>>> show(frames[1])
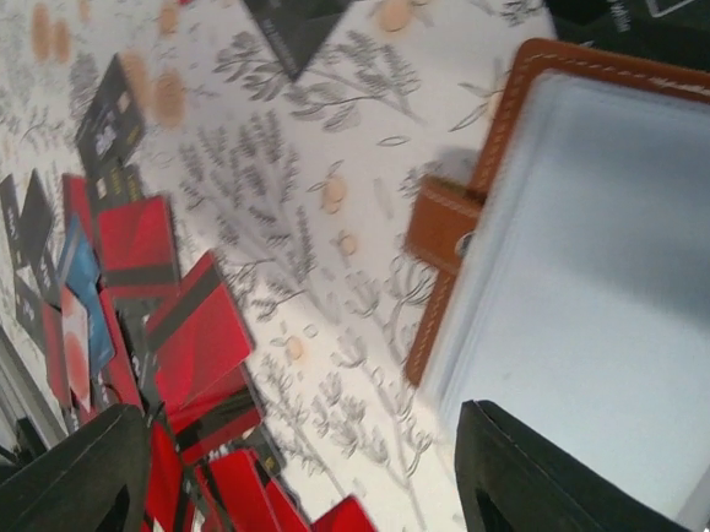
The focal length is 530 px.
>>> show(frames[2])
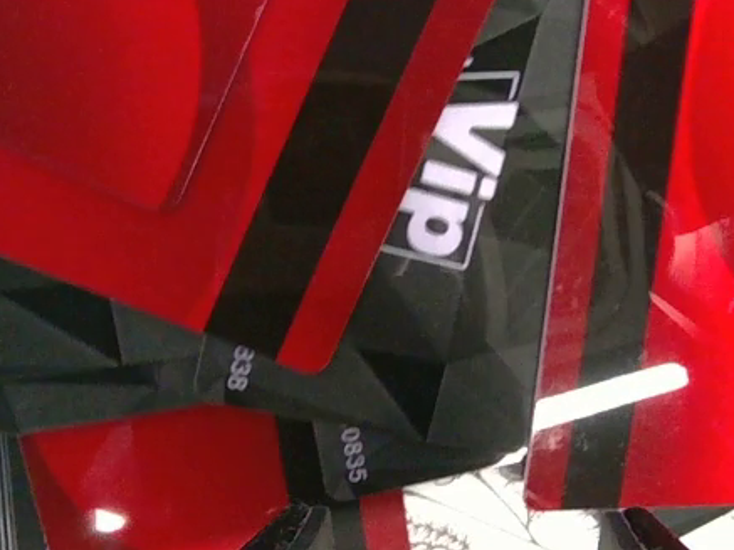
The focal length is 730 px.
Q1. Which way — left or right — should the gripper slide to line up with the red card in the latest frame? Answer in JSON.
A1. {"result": "right"}

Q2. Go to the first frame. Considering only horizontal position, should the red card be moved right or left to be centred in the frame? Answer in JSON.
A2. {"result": "right"}

